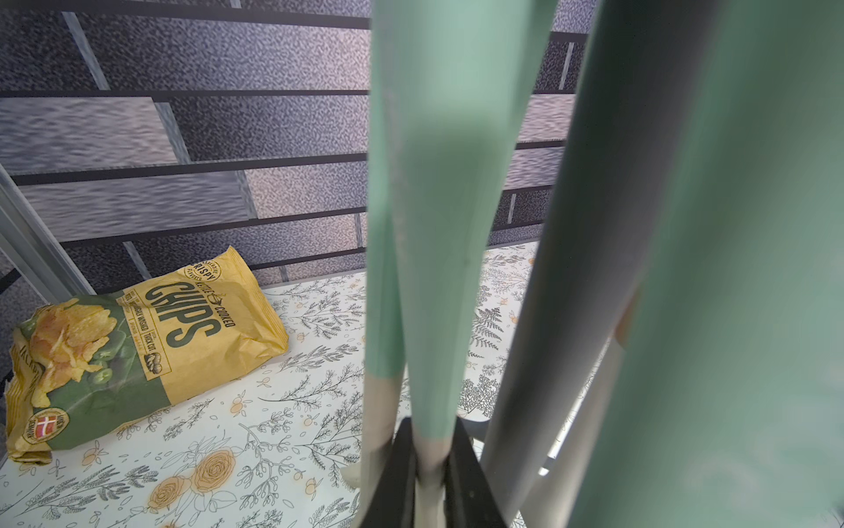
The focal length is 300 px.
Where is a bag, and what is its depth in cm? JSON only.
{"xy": [112, 356], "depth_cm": 31.5}
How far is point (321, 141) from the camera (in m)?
0.482
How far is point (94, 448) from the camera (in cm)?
32.3
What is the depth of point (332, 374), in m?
0.404
